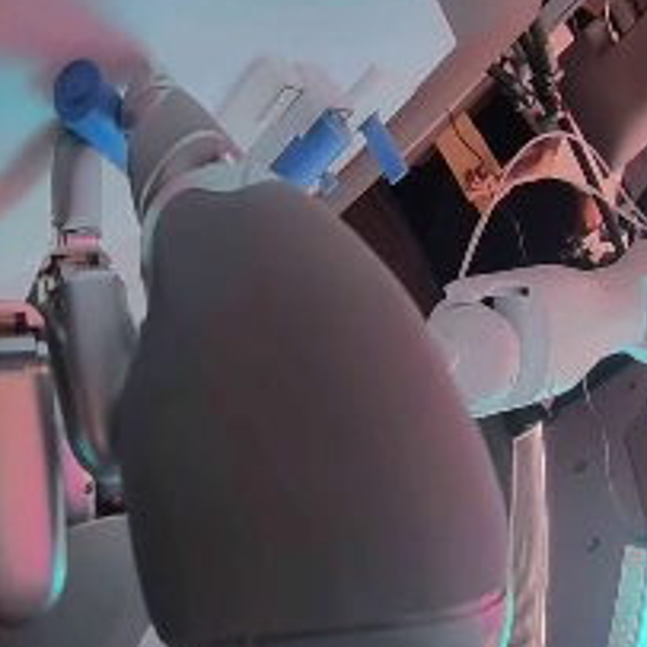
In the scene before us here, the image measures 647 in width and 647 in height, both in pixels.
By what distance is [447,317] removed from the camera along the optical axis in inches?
16.45

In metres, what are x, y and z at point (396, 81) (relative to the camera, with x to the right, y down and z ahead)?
(0.061, -0.138, 0.303)

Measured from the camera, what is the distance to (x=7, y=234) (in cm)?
11.5

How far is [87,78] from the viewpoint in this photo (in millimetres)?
86

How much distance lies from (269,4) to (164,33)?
0.138 ft

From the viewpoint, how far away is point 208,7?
0.353ft

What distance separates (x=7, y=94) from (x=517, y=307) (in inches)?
17.54

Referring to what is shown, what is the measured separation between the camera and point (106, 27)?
8.4cm

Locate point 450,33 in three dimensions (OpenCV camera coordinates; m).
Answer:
(0.116, -0.181, 0.325)

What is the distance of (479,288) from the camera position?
438 millimetres

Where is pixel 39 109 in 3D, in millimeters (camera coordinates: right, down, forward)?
(-70, -44, 87)

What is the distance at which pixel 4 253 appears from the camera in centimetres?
12.1

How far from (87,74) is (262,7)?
0.066 m

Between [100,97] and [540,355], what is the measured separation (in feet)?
1.413

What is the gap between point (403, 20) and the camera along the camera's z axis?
0.224m

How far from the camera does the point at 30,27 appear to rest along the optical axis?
67mm

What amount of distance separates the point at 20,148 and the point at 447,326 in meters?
0.378
